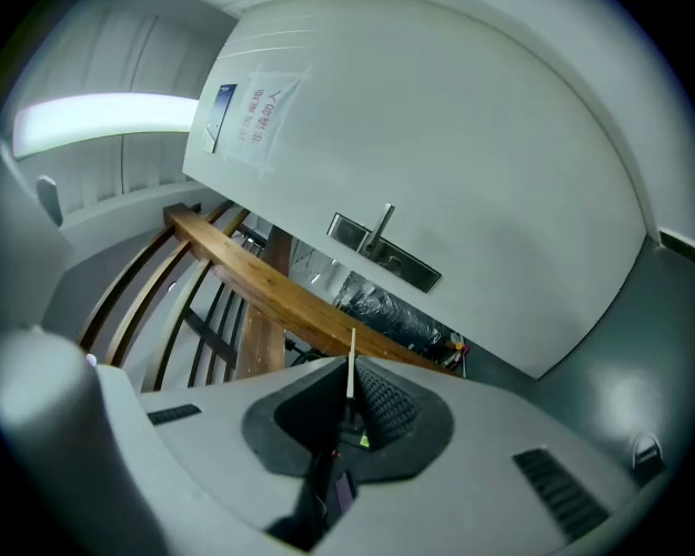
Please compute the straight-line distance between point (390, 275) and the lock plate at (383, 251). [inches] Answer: Approximately 3.2 in
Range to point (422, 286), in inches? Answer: Approximately 18.9 in
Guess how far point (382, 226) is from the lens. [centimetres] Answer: Approximately 40.6 cm
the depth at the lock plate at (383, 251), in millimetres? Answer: Approximately 473 mm
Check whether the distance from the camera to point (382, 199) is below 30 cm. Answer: No
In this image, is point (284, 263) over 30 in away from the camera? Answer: Yes
